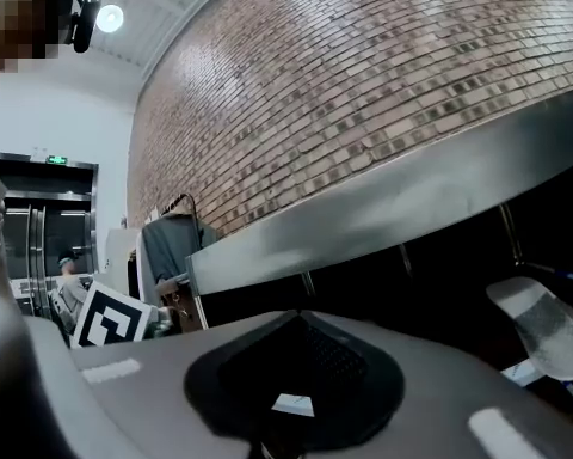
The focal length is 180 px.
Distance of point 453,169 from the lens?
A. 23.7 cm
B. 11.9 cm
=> B.
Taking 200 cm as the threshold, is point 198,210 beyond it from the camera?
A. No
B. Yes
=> A.
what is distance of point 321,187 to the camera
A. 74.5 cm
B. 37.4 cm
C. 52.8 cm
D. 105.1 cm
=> A.
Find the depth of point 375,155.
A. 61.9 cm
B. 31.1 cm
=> A.
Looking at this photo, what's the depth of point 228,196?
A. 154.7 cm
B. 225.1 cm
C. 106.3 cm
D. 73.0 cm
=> C.
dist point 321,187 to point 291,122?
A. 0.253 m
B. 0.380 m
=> B.
